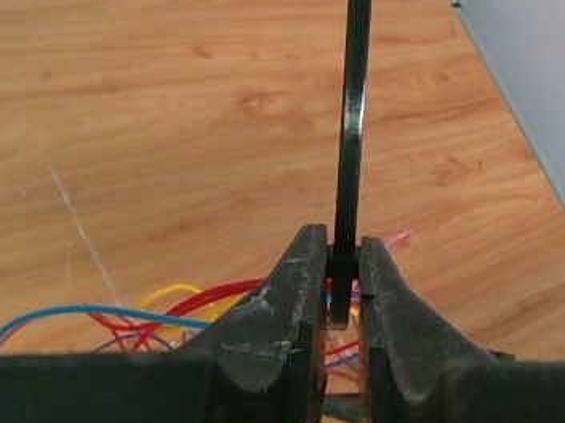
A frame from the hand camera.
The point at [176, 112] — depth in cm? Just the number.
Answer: 58.8
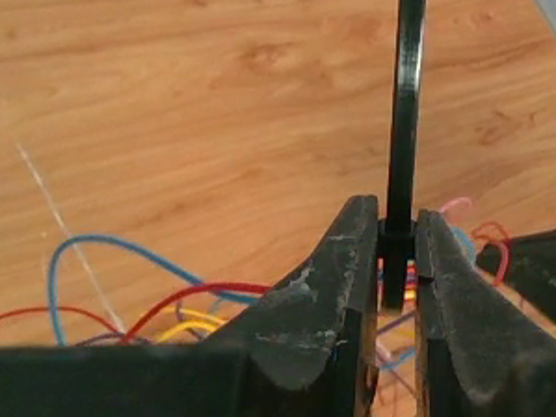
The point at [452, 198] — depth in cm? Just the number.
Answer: 63.7
